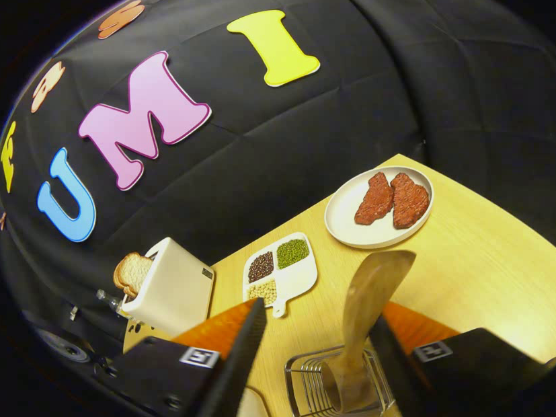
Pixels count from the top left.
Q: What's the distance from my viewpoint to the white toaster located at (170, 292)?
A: 0.363 m
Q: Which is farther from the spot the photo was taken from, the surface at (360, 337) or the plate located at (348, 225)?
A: the plate located at (348, 225)
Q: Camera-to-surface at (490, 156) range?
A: 0.442 m
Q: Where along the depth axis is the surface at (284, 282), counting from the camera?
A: 0.354 m
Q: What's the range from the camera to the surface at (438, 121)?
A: 0.533 m
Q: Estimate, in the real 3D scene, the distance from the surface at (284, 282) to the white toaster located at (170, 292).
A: 0.233 m
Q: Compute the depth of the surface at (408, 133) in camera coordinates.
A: 0.623 m
